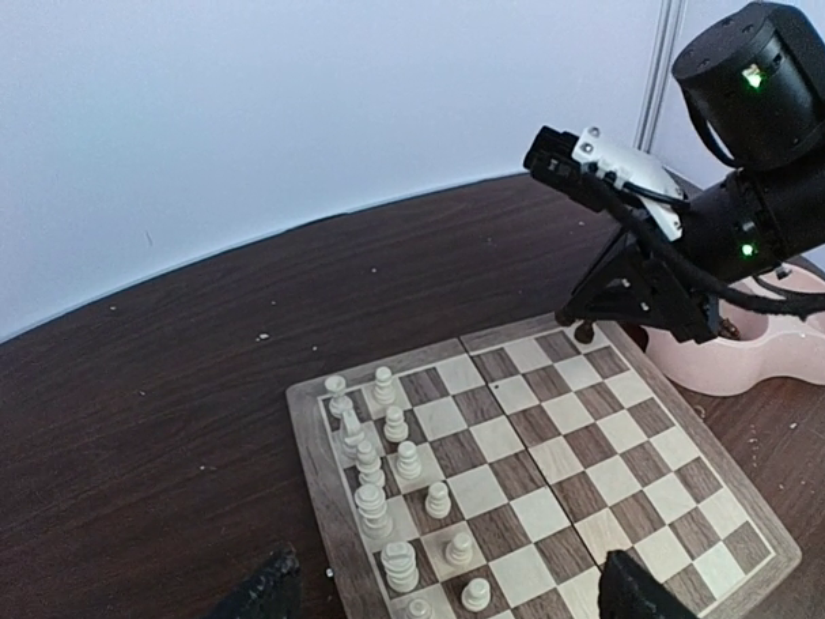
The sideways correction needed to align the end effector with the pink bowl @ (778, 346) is 12.5 inches to the right.
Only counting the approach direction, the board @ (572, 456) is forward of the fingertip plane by 6.9 inches.
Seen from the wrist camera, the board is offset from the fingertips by 3.3 inches to the right.
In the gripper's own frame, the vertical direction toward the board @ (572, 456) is down.
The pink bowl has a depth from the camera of 14.3 inches.
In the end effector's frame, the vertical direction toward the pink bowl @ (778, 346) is down.
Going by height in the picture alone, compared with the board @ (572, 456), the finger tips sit lower.
